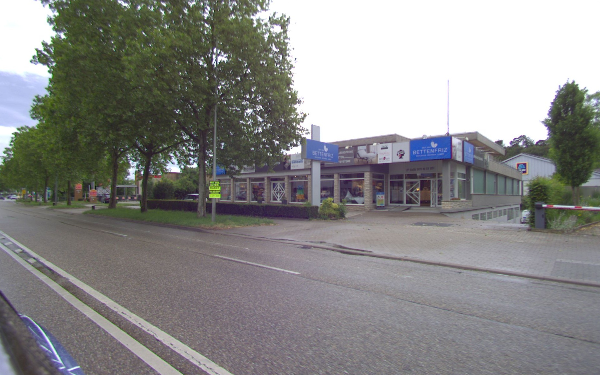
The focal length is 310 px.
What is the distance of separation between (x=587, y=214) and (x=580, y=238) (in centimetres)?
424

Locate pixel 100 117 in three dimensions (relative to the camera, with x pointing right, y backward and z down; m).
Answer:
(-9.81, -15.65, -3.37)

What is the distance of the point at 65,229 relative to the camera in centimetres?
1554

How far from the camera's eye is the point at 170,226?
1680 centimetres

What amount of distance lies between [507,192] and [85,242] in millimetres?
44009

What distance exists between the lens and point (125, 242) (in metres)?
10.8

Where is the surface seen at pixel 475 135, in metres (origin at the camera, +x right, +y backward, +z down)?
(20.16, -34.96, -5.56)

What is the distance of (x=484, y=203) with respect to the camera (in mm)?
28359

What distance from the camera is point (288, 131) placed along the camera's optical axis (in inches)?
678

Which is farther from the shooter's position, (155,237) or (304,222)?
(304,222)

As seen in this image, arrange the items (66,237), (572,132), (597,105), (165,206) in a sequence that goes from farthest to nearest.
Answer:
(165,206) > (597,105) > (572,132) > (66,237)

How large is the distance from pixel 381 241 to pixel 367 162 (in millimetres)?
14673

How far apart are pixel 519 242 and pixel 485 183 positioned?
23.0 meters

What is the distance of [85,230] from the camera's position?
14.9 m

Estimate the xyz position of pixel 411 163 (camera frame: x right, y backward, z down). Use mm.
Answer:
(9766, -26151, -1854)

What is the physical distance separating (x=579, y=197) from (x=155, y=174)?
112ft

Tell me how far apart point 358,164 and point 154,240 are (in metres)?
17.7

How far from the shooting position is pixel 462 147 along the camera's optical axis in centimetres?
2260

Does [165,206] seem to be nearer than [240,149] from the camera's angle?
No

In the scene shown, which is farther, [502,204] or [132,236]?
[502,204]

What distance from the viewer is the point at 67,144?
18730 millimetres

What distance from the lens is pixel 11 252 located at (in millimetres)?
8463

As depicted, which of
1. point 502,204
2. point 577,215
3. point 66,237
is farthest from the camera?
point 502,204
